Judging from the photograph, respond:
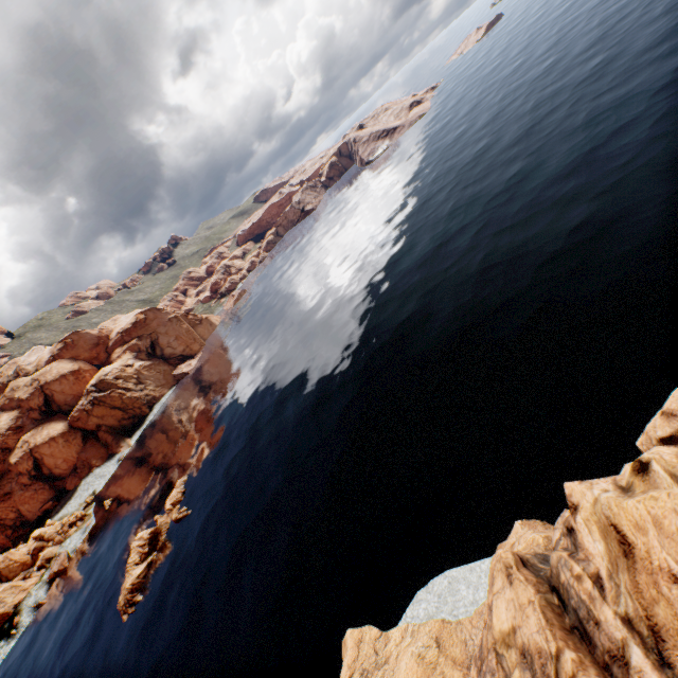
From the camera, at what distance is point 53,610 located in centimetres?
5184

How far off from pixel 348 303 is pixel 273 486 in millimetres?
30823

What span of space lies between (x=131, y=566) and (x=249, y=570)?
21.9m

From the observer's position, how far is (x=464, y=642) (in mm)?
16719

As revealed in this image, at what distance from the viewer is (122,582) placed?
146 ft

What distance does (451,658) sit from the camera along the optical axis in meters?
16.2

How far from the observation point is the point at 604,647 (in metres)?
6.95

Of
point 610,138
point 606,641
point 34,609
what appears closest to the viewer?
point 606,641

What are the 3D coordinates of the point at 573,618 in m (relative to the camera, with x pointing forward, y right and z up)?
(8.17, 5.66, -6.73)

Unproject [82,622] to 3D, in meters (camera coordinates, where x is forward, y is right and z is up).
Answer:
(44.28, -33.56, -37.02)

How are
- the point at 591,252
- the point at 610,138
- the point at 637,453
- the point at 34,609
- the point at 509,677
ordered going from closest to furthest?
the point at 509,677, the point at 637,453, the point at 591,252, the point at 610,138, the point at 34,609

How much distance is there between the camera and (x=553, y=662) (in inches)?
294

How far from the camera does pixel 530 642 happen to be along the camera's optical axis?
8367 mm

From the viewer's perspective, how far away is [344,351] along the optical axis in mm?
46844

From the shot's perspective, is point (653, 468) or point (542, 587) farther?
point (542, 587)

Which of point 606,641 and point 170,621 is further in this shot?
point 170,621

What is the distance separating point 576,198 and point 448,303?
678 inches

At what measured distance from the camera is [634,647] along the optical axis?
6.39 m

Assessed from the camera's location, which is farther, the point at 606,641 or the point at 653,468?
the point at 653,468

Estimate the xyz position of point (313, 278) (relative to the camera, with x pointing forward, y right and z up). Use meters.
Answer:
(79.06, -6.05, 14.21)

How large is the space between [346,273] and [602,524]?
60948 mm

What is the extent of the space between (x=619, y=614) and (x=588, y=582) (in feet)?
3.30

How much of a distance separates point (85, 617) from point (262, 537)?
1304 inches
